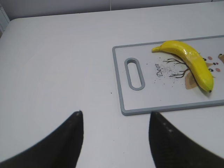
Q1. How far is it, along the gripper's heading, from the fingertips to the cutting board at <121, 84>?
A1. ~29.7 cm

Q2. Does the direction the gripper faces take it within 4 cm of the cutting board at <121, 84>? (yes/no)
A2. no

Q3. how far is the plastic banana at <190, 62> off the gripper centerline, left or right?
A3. right: 19.1 cm

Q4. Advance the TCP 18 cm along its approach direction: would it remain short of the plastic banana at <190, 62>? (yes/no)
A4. yes

